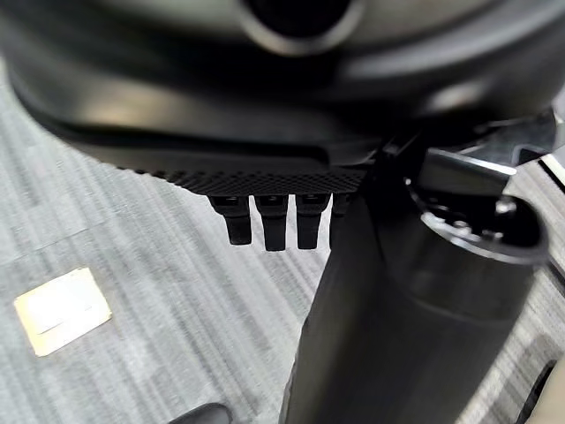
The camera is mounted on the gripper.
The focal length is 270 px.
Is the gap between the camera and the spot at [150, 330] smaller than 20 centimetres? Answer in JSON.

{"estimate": false}

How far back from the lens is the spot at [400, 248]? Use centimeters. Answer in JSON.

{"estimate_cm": 6.1}

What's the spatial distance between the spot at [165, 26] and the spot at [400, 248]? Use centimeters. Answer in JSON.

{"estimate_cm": 6.0}

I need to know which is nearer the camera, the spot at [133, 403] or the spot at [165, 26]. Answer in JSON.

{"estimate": "spot at [165, 26]"}

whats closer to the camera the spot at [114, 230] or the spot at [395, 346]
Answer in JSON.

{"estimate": "spot at [395, 346]"}

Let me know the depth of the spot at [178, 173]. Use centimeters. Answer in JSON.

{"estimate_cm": 7.6}

